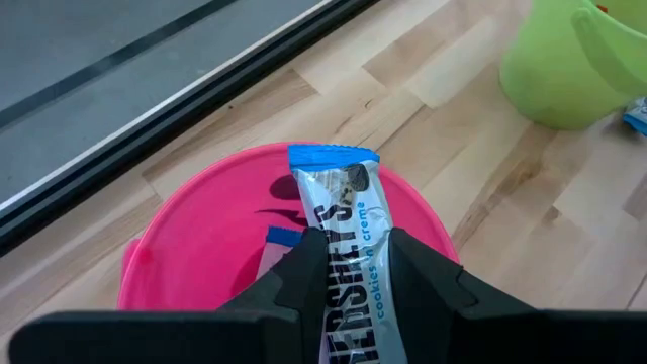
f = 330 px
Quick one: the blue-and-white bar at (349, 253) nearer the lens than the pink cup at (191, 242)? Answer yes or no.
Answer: Yes.
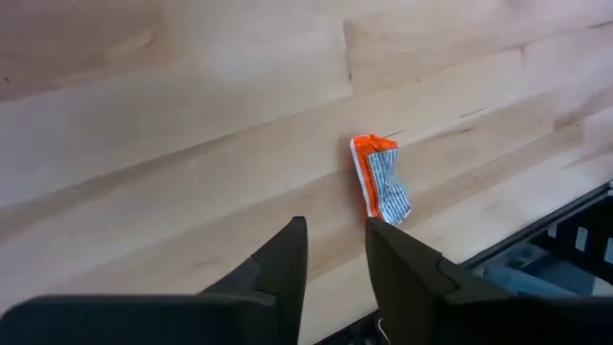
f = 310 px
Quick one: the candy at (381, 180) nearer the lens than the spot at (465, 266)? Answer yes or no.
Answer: Yes.
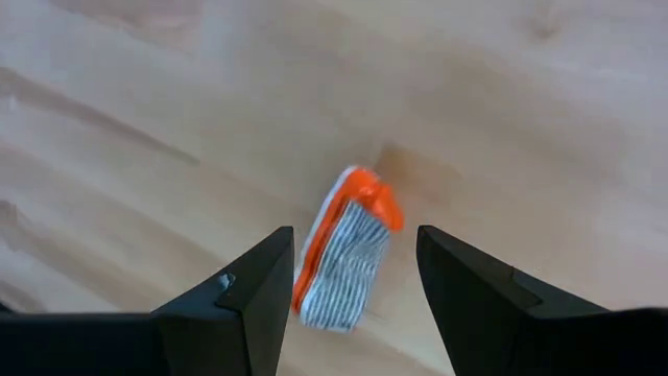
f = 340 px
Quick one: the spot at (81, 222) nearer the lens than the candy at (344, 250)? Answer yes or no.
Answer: No.
